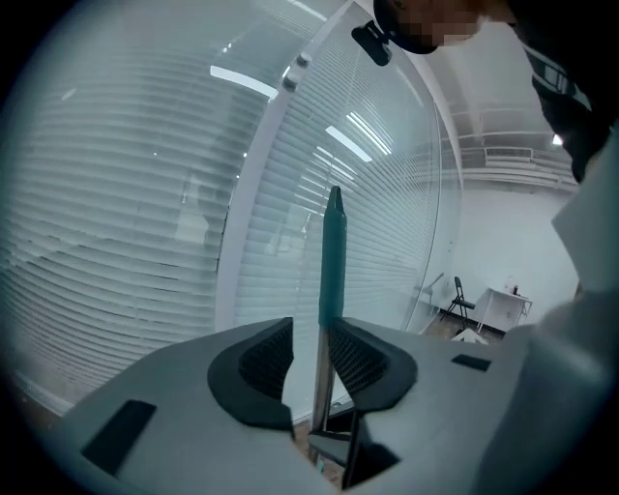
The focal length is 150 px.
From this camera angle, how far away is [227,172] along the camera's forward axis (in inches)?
8.05

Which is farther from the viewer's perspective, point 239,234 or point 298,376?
point 298,376

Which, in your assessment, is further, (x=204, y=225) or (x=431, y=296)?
(x=431, y=296)

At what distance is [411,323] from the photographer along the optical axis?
0.921 meters

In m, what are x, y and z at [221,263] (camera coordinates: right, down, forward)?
(-0.143, 0.025, 0.211)

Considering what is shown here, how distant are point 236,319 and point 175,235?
0.187 m

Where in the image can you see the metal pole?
(319,387)

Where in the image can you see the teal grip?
[334, 252]

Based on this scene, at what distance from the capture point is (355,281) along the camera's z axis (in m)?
0.432

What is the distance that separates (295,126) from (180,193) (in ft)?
0.803

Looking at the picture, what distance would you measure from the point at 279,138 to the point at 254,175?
93 millimetres

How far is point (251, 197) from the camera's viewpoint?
8.74 inches

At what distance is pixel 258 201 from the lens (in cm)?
24.1

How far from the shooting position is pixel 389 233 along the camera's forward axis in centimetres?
49.0

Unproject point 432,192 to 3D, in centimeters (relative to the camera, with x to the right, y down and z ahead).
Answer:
(77.0, -34.8, 73.7)

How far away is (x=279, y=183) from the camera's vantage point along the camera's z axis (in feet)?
0.835

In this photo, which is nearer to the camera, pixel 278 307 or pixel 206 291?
pixel 206 291

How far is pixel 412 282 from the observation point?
0.741 meters

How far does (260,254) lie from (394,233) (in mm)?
481
